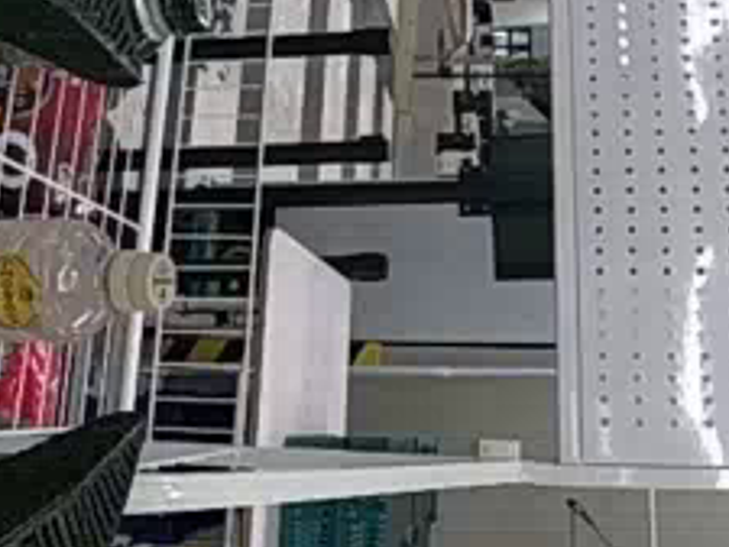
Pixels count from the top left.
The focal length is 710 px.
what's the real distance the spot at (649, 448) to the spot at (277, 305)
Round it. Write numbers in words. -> eighty-seven centimetres
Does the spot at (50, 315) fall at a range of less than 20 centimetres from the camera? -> no
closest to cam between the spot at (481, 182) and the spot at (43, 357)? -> the spot at (43, 357)
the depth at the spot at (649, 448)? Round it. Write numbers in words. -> forty-eight centimetres
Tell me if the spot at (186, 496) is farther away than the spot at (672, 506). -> no
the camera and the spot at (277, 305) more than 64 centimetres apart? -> yes
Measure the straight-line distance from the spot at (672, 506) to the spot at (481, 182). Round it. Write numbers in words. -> one hundred fifteen centimetres
